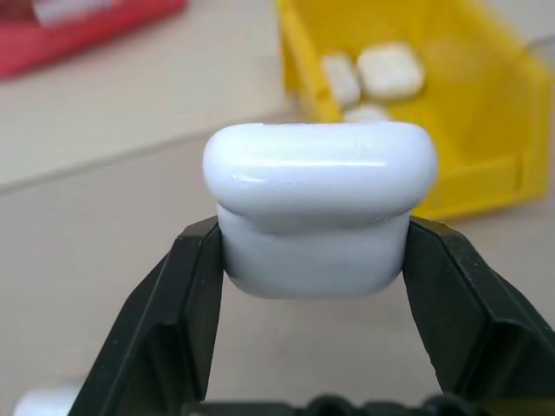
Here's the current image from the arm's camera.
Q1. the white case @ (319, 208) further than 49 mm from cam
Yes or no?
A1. Yes

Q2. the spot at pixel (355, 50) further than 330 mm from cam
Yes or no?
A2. No

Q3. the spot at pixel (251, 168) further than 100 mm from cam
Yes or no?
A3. No

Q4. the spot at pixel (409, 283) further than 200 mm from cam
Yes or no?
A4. No

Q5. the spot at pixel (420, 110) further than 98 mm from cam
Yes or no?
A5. Yes

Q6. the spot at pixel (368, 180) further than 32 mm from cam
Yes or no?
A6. Yes

